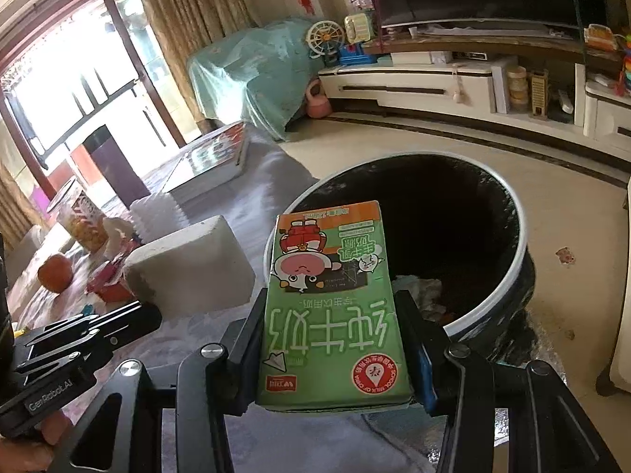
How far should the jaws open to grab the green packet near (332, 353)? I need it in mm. ~44 millimetres
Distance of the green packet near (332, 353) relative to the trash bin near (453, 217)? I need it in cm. ~21 centimetres
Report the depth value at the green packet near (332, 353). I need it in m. ~0.09 metres
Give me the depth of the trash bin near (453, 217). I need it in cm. ~26 centimetres
